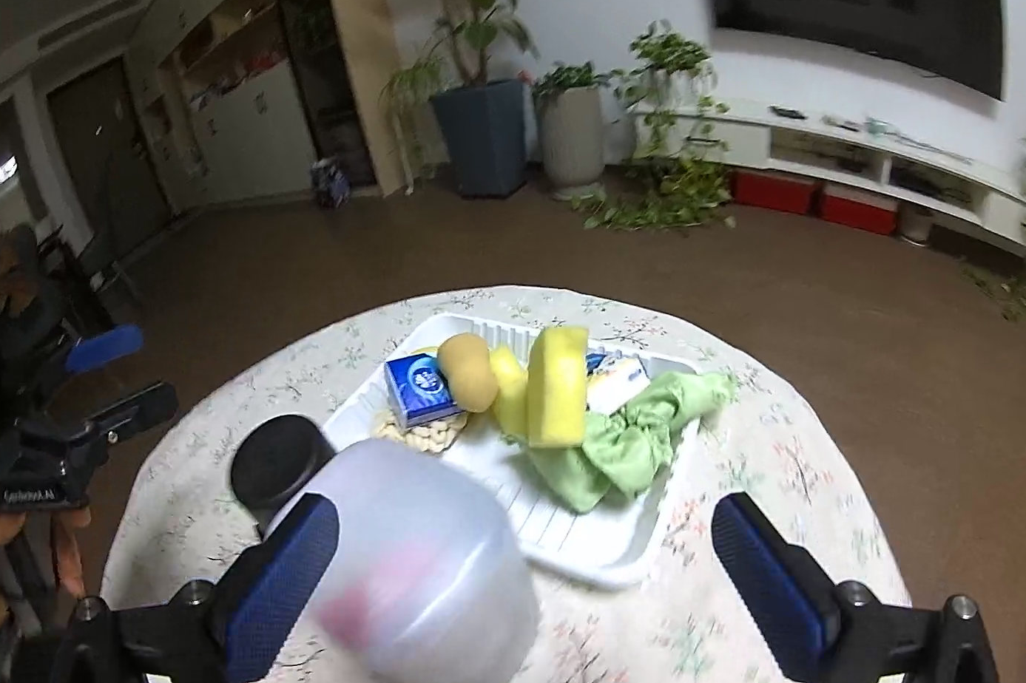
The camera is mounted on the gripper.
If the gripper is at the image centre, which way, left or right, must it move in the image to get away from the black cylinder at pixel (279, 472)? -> Right.
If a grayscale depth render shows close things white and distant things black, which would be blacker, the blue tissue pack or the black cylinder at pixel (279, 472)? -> The blue tissue pack.
